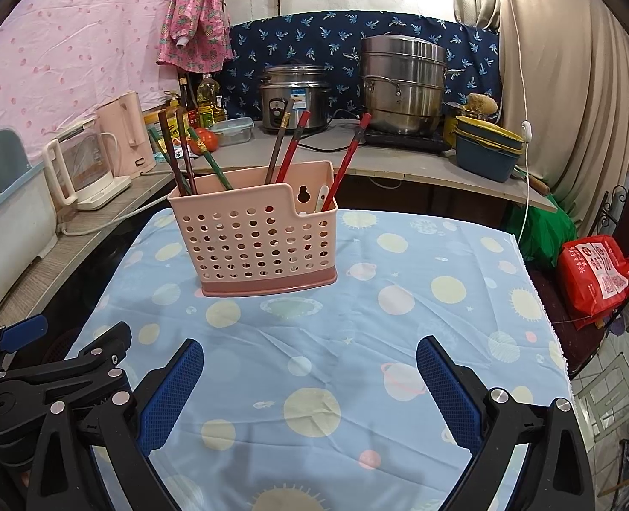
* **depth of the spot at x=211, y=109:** 86.8 cm
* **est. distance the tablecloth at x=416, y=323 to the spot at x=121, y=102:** 77.5 cm
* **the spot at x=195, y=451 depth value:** 17.5 cm
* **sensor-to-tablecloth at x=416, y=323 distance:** 28.6 cm
